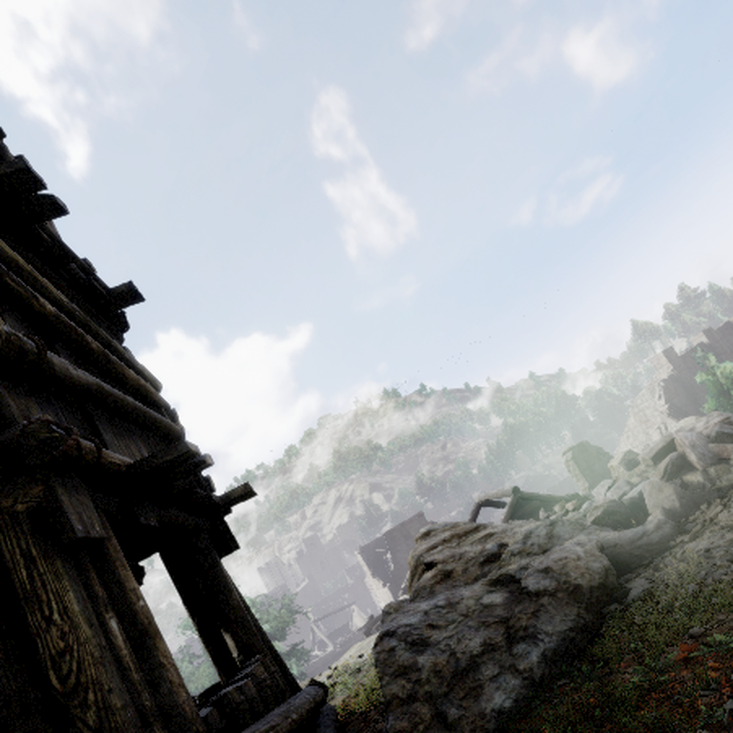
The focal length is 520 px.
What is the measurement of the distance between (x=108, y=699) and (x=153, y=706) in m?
0.34

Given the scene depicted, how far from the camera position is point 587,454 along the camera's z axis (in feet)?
94.6

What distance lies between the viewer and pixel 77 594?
9.25 feet

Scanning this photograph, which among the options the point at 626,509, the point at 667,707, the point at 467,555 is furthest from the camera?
the point at 626,509

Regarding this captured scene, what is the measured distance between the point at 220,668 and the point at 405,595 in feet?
96.5

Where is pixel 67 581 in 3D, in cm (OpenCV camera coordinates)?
(-156, 115, 283)

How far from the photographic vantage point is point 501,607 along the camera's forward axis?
4384 millimetres

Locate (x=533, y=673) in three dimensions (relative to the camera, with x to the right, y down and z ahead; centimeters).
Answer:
(125, 229, 357)

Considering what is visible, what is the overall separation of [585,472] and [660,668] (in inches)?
1094

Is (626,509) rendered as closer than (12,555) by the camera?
No

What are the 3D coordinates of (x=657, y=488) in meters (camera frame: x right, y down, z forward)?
(3.61, 1.52, 5.99)

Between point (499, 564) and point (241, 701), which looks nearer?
point (241, 701)

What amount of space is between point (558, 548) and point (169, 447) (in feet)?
11.9

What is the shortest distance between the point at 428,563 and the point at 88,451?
12.4 feet

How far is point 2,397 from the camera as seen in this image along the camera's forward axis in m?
3.16

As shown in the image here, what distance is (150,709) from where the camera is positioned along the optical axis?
278 cm

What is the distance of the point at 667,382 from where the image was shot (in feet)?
116

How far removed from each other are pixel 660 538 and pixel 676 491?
1.01 metres

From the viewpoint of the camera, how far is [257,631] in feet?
19.1

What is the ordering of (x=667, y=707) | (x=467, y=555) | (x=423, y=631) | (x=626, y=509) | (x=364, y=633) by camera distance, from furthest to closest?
(x=364, y=633)
(x=626, y=509)
(x=467, y=555)
(x=423, y=631)
(x=667, y=707)

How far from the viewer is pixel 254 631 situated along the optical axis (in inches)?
217

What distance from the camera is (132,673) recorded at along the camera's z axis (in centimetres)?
284
